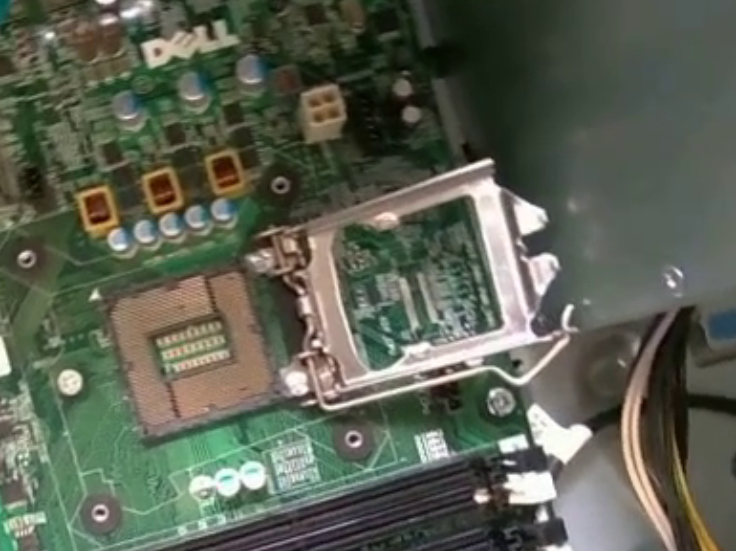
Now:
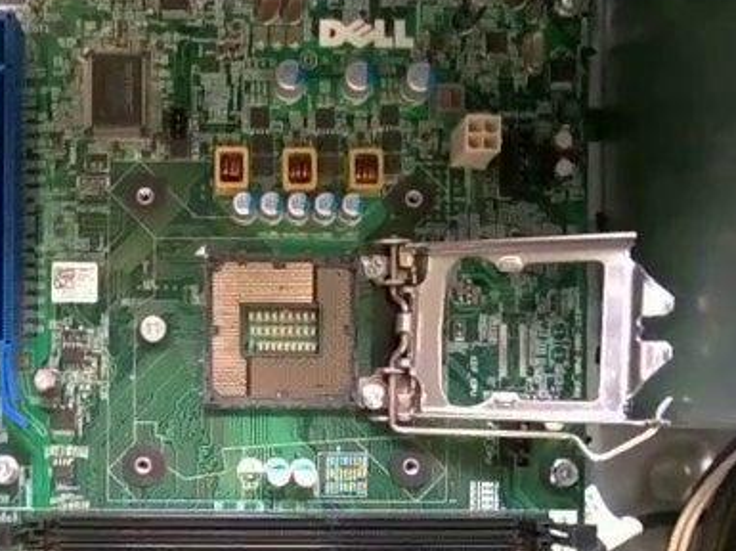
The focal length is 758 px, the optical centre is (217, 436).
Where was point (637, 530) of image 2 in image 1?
[587, 436]
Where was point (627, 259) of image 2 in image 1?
[492, 185]
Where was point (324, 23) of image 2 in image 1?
[146, 46]
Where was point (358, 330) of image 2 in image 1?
[265, 325]
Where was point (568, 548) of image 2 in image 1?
[523, 473]
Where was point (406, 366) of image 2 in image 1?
[318, 346]
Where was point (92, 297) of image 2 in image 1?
[6, 369]
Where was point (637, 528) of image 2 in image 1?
[586, 434]
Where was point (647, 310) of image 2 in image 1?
[524, 229]
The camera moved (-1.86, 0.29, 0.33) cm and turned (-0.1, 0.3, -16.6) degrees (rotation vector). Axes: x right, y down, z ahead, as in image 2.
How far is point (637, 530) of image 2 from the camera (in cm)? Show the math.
Match in image 1: (587, 436)
Lens distortion: small
With the camera's turn undone = (587, 436) rotated by (0.1, -0.3, 16.6) degrees = (567, 540)
Shift in x = 567 - 637 = -70 px
Pixels from centre = 567 - 217 = 350 px
Depth = (focal length · move right - pixels from centre · move ahead) / shift = (758 · (-1.86) - 350 · 0.33) / (-70) = (-1409.88 - 115.5) / (-70) = -1525.38 / (-70) = 21.8 cm
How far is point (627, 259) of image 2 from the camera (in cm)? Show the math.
Match in image 1: (492, 185)
Lens distortion: small
With the camera's turn undone = (492, 185) rotated by (0.1, -0.3, 16.6) degrees = (548, 272)
Shift in x = 548 - 627 = -79 px
Pixels from centre = 548 - 217 = 331 px
Depth = (focal length · move right - pixels from centre · move ahead) / shift = (758 · (-1.86) - 331 · 0.33) / (-79) = (-1409.88 - 109.23) / (-79) = -1519.11 / (-79) = 19.2 cm
